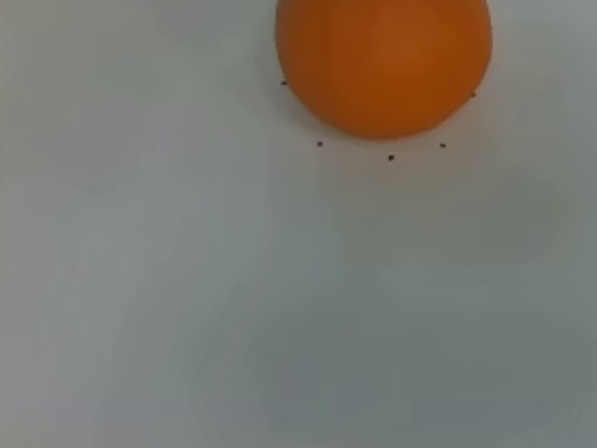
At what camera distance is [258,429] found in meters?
0.418

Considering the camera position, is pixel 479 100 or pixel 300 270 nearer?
pixel 300 270

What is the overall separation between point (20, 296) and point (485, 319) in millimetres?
165

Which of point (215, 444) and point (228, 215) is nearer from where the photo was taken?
point (215, 444)

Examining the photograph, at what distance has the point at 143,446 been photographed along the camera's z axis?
1.375ft

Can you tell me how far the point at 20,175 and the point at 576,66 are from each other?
222 millimetres

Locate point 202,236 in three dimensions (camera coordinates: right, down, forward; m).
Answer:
(-0.035, 0.005, 0.474)

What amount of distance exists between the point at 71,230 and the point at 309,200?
0.088 meters

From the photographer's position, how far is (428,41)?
0.454m

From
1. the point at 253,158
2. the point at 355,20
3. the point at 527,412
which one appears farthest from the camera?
the point at 253,158

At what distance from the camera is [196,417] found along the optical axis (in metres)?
0.424

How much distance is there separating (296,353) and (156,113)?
13.3 cm

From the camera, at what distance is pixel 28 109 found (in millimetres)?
526

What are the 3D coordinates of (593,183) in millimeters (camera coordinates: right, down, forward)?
(110, -15, 469)

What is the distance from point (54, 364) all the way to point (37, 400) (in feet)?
0.048

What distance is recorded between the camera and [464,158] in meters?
0.484

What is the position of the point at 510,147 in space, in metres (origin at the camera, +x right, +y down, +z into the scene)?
(0.081, -0.029, 0.485)

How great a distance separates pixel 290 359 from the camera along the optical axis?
0.434 meters

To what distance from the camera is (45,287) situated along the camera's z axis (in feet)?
1.531

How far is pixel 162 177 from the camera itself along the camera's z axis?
49.4 centimetres

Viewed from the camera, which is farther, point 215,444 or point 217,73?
point 217,73

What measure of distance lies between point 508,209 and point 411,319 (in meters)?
0.061

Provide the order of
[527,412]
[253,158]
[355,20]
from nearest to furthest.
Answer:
[527,412]
[355,20]
[253,158]
